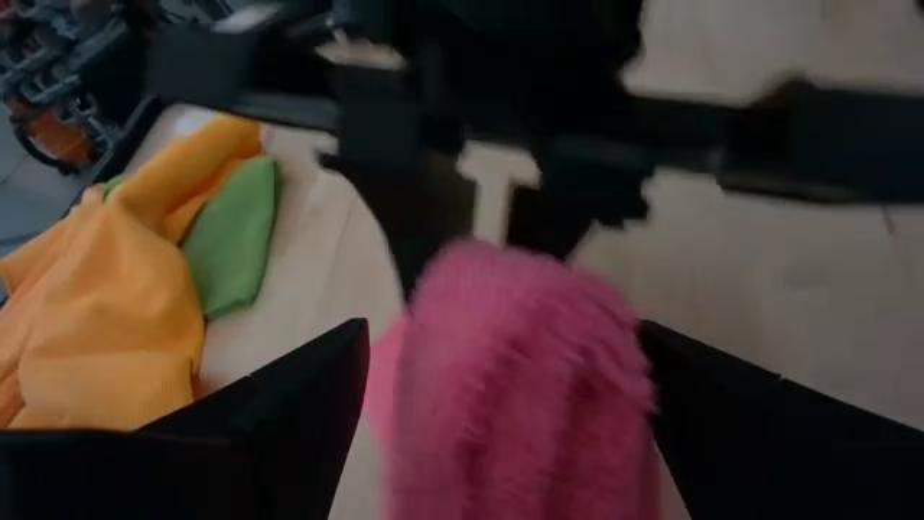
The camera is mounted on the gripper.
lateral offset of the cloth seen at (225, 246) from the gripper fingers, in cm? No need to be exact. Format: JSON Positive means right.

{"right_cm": -19}

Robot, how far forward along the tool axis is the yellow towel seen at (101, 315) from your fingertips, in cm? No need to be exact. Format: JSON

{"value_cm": 18}

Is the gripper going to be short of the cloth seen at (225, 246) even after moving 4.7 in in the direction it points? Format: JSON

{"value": true}

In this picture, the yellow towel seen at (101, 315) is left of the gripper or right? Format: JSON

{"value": "left"}

